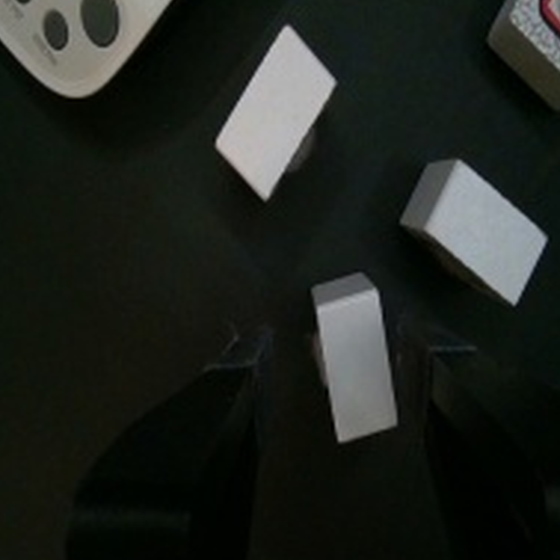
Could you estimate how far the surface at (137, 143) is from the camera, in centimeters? Approximately 17.4 cm.
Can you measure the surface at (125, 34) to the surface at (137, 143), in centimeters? Looks like 3.5 cm.
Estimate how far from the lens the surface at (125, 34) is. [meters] That's 0.145 m.
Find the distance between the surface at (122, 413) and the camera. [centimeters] I'd say 18.4 cm.
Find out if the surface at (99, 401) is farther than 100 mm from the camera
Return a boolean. true
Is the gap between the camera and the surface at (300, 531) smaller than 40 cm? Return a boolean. true
